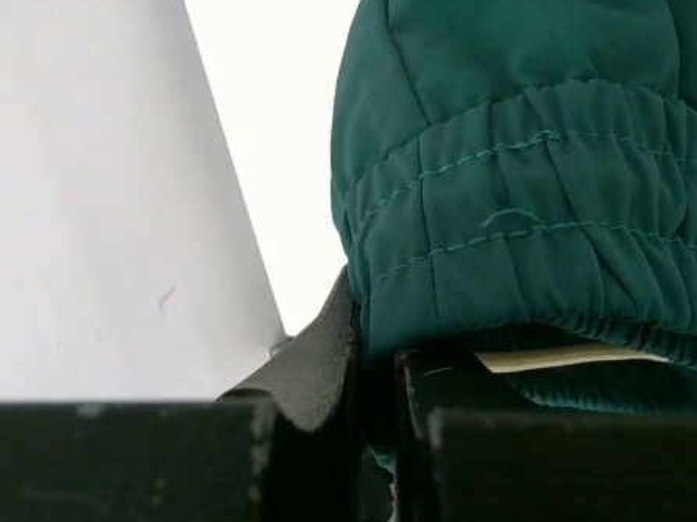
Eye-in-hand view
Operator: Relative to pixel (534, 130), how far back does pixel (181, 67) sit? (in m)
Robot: About 0.697 metres
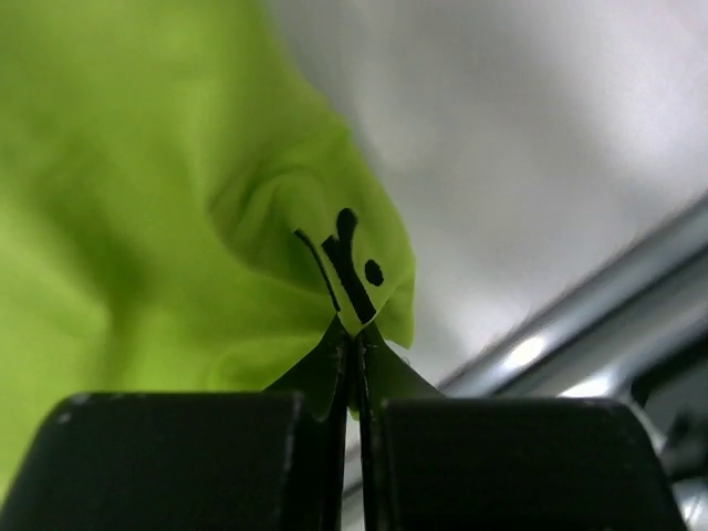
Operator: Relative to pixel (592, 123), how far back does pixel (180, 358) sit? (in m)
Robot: About 0.036 metres
